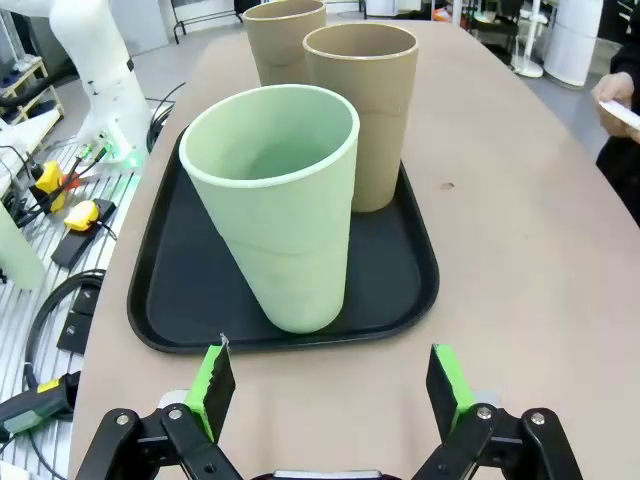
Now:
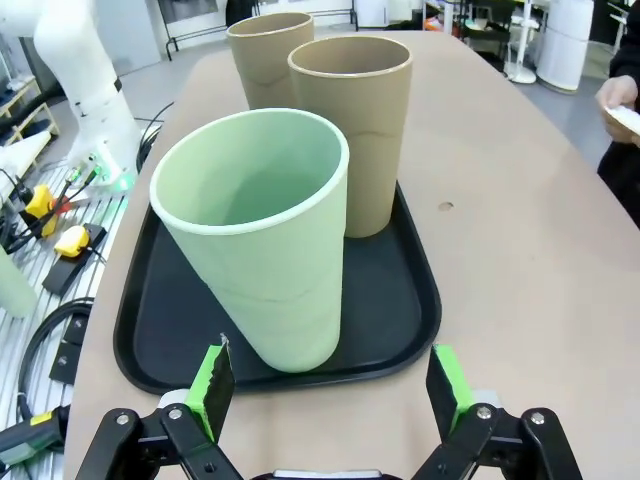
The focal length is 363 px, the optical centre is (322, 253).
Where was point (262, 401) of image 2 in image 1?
[268, 360]
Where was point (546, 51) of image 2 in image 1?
[554, 46]
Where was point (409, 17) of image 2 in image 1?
[418, 7]
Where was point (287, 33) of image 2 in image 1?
[301, 18]
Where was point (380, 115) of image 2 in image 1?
[387, 96]
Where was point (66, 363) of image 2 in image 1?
[74, 332]
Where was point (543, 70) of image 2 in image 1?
[550, 65]
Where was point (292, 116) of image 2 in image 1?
[308, 92]
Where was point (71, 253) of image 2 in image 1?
[81, 227]
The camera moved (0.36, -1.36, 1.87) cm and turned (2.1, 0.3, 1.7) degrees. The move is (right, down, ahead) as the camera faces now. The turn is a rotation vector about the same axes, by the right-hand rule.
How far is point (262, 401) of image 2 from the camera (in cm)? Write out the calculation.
In image 1: (268, 360)
Lens distortion: too large to triangulate
Estimated depth: about 23.9 cm
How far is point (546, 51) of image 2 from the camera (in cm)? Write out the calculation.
In image 1: (554, 46)
Lens distortion: too large to triangulate
Estimated depth: about 212.1 cm
